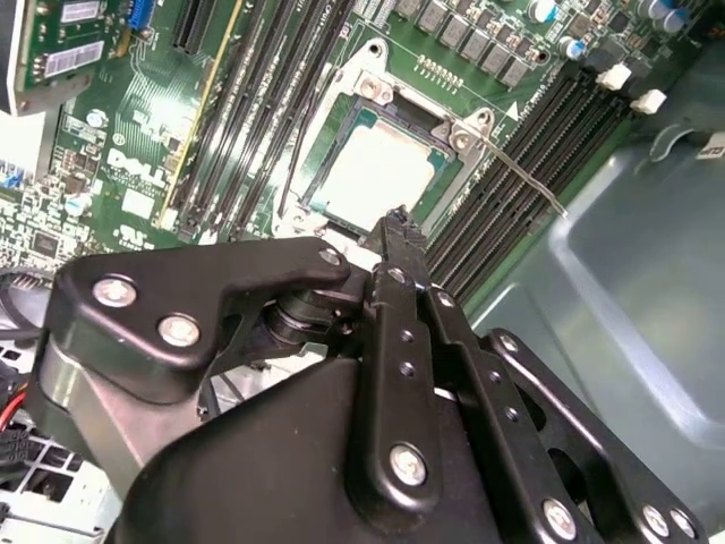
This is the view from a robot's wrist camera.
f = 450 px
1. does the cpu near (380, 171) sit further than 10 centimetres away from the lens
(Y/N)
Y
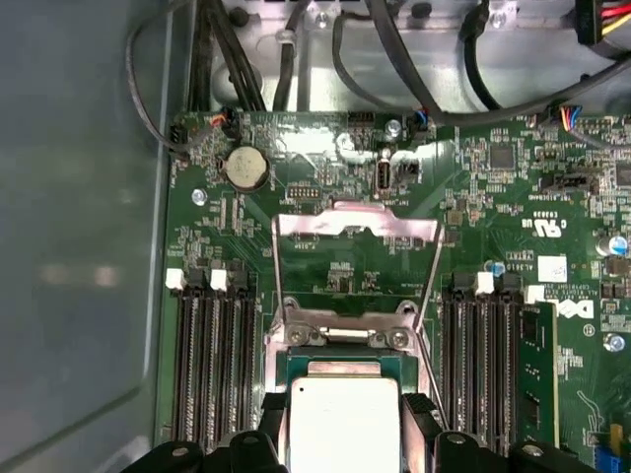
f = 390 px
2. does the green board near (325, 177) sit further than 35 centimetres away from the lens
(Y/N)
N
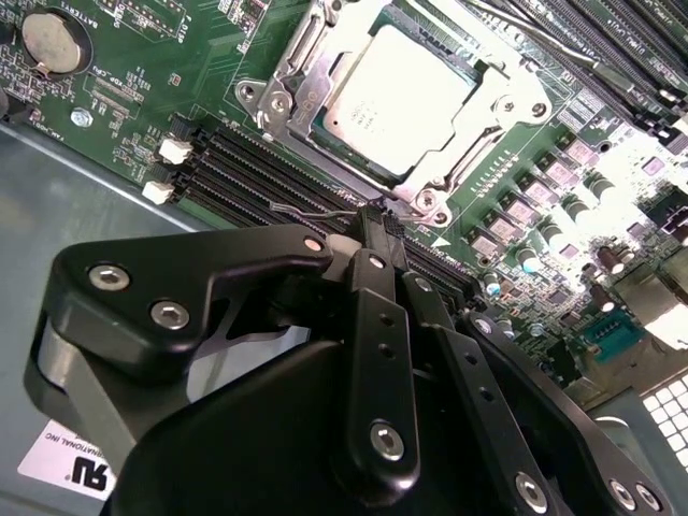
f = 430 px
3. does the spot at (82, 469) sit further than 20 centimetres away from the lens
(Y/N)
N
